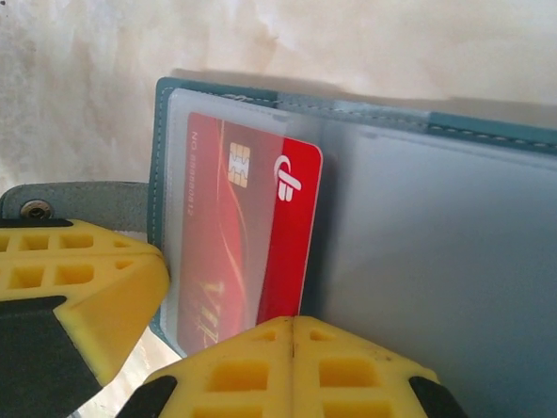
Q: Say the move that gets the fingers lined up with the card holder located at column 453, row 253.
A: 2.9 centimeters to the right; 3.3 centimeters up
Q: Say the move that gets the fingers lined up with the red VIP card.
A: 1.1 centimeters to the left; 3.4 centimeters up
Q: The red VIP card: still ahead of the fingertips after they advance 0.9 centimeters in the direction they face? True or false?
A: True
